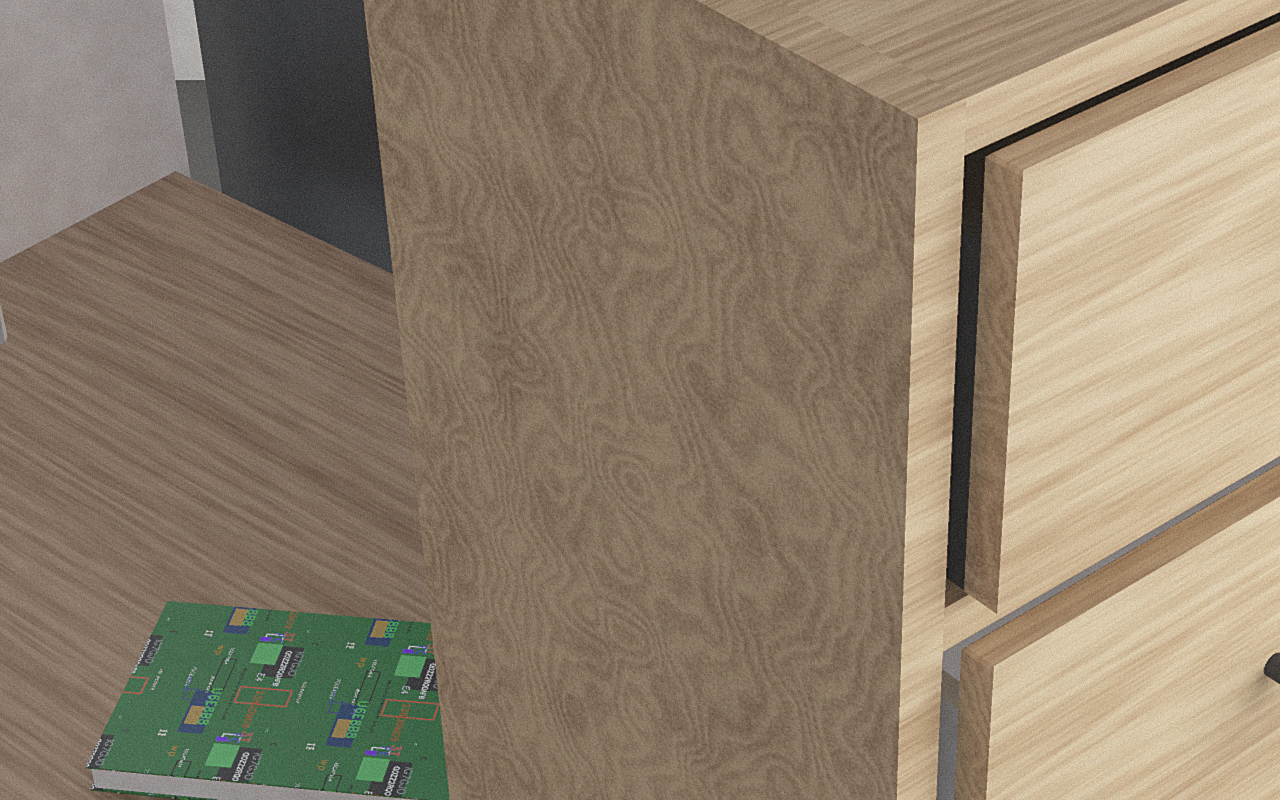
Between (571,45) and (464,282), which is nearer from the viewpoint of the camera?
(571,45)

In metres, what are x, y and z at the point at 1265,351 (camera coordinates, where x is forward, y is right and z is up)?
(0.672, 0.164, 0.013)

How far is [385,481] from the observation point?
147.0 centimetres

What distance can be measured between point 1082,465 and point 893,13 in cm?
12.5

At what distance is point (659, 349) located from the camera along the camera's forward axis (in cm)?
68.8

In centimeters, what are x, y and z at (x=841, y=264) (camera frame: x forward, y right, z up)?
(60.5, 4.8, 3.2)

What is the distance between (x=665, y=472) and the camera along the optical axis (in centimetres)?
71.2

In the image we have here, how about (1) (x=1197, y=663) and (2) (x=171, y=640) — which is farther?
(2) (x=171, y=640)

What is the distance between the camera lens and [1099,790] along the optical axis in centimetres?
72.2

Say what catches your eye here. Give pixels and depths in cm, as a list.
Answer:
- book (277,710): 128.8 cm

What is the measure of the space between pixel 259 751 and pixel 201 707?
0.047 metres

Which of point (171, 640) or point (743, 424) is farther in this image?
point (171, 640)

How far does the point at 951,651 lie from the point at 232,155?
106.1cm

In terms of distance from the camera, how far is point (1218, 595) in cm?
71.4

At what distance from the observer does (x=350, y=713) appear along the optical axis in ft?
4.213

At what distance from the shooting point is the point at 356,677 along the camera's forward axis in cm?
130.6

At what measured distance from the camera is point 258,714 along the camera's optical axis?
128.6 centimetres

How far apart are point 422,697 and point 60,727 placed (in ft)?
0.618
